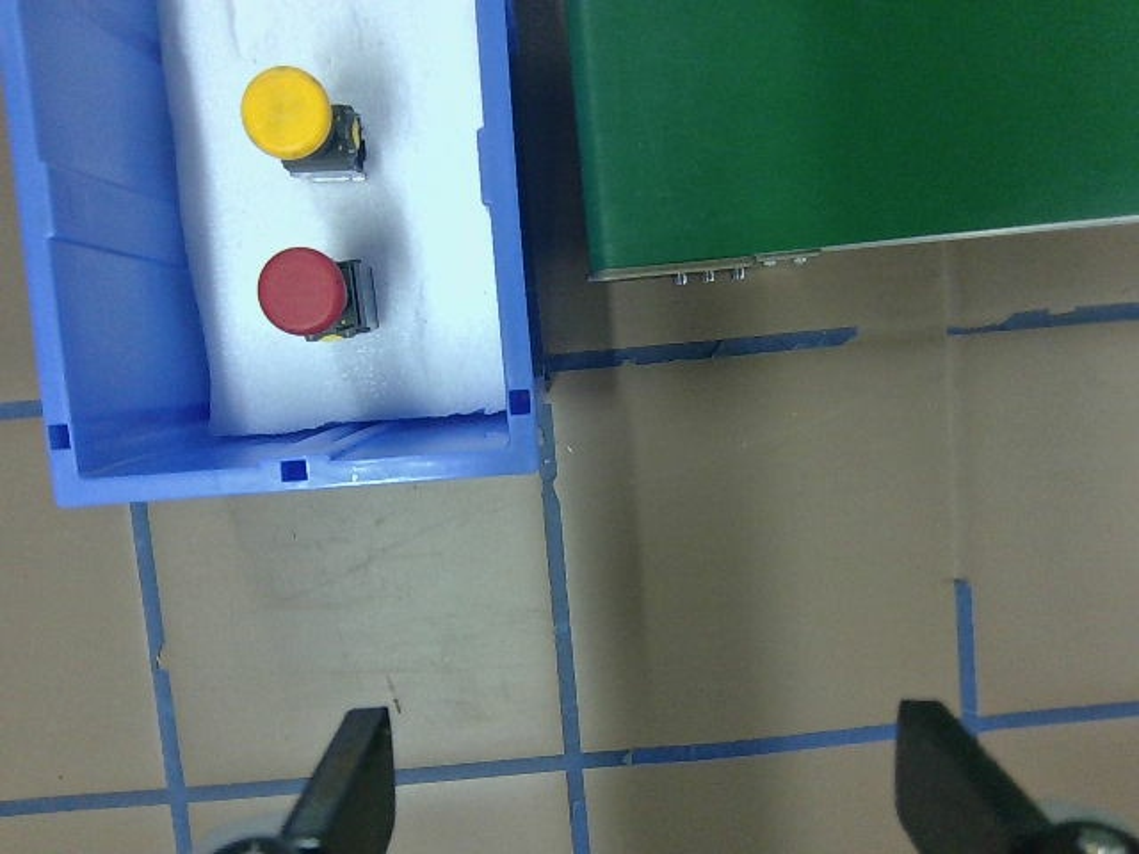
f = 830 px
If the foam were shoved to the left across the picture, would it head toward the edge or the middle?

the edge

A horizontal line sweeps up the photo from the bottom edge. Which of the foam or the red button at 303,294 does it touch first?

the red button

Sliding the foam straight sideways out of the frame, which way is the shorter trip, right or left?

left

